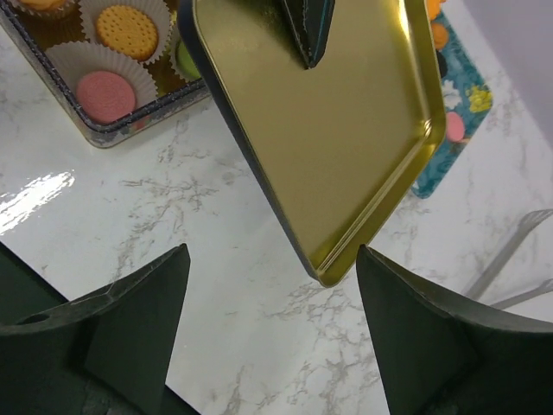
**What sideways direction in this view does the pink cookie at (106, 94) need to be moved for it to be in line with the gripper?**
Right

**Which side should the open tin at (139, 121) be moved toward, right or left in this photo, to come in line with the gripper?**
Right

